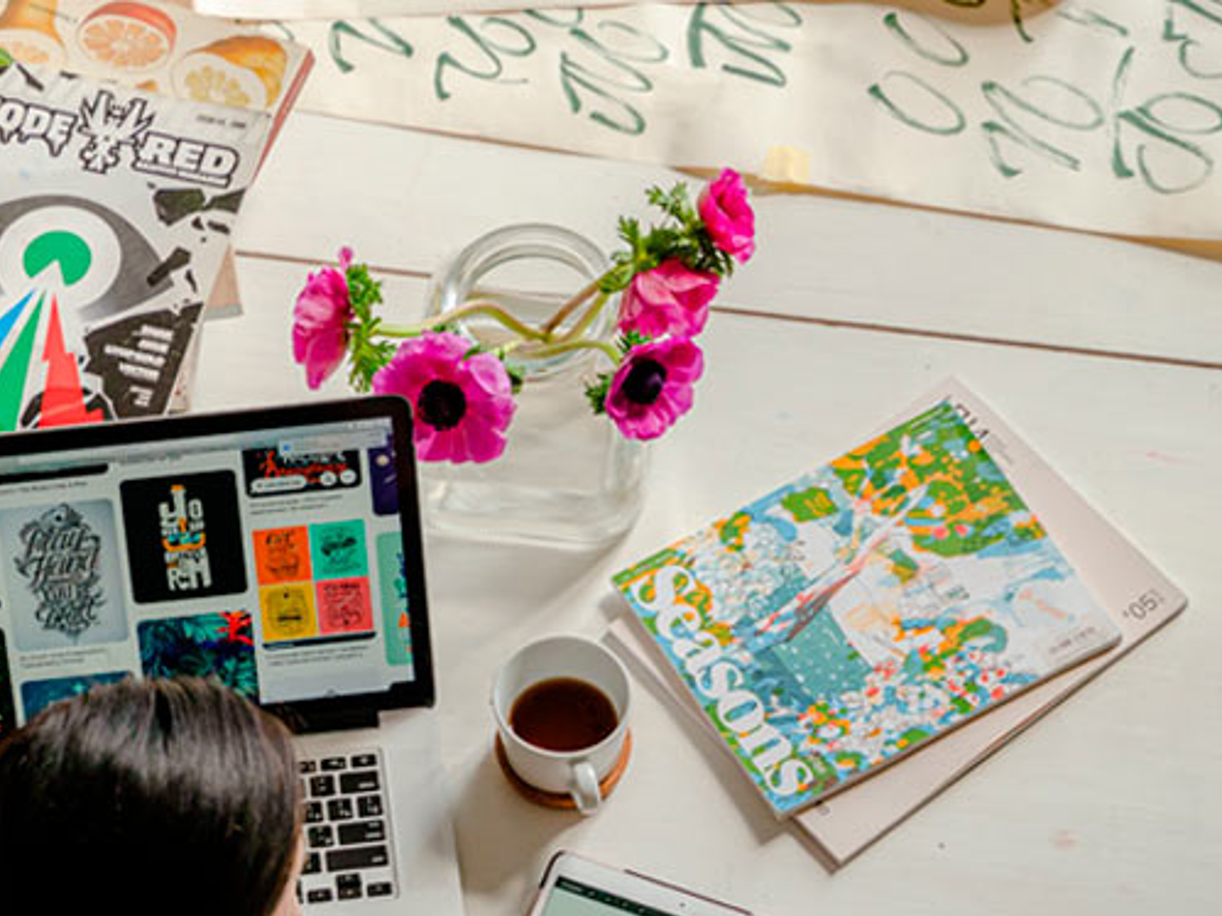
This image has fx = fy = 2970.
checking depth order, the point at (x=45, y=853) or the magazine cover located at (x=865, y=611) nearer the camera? point at (x=45, y=853)
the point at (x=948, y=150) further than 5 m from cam No.
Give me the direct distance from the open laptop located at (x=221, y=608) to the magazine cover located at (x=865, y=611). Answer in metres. 0.41
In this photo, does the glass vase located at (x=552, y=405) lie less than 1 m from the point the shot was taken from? No.
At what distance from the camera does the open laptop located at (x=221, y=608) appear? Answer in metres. 1.81
